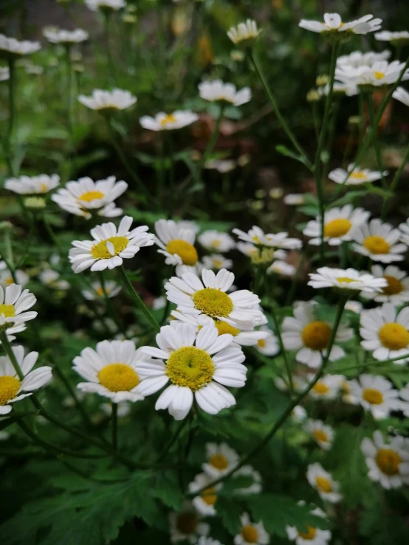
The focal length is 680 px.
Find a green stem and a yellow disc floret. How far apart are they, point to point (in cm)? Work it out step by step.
Green stem: pixel (138, 299), depth ≈ 13.8 cm
Yellow disc floret: pixel (190, 367), depth ≈ 12.9 cm
Offset across the image ≈ 1.7 cm
Depth offset = 13.8 - 12.9 = 0.9 cm
Distance = √(offset across the image² + depth offset²) = √(1.7² + 0.9²) = 1.9 cm
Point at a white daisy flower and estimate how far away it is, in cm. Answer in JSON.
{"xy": [193, 369], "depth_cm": 12.8}
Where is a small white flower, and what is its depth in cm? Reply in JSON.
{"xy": [109, 245], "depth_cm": 13.9}
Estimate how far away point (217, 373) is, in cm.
12.9
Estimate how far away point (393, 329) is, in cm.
16.6
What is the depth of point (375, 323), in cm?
16.8
